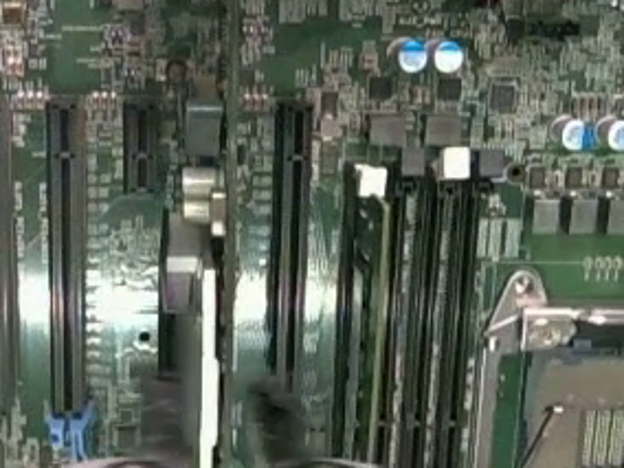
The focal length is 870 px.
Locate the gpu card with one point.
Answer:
(207,348)

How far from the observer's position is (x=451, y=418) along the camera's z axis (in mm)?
268

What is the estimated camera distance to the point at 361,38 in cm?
23.3

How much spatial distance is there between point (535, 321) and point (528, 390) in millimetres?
22

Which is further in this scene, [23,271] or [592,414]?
[592,414]

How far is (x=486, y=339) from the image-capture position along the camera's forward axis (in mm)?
260

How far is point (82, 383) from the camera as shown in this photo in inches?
9.69

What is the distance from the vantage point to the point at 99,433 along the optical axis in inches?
9.95

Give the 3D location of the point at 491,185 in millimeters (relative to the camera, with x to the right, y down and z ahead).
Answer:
(46, -13, 237)

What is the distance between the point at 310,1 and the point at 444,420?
128mm

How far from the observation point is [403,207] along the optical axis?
24.5cm

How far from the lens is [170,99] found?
0.753ft

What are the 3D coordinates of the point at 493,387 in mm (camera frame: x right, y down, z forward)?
(51, 44, 267)

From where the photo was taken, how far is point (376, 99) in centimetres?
23.9

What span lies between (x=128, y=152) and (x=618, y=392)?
15.8 centimetres

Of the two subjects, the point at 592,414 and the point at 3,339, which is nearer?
the point at 3,339

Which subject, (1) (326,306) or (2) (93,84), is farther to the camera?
(1) (326,306)
